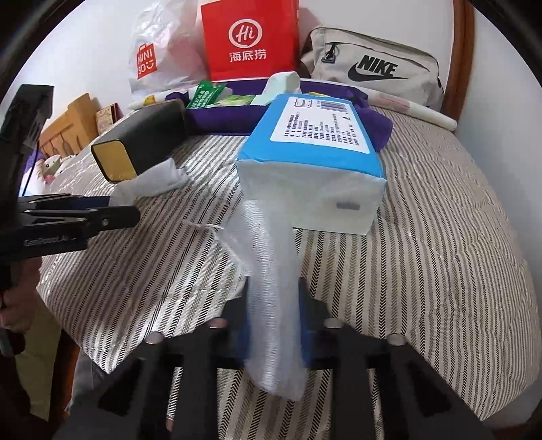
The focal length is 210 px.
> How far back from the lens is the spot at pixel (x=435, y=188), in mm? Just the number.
190
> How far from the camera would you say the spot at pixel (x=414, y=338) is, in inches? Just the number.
3.8
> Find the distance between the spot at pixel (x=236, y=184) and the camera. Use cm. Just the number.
18.9
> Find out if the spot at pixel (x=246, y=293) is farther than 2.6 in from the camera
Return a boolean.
true
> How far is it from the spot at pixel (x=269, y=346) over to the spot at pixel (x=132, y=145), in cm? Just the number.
22.4
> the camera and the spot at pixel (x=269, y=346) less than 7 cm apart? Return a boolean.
false
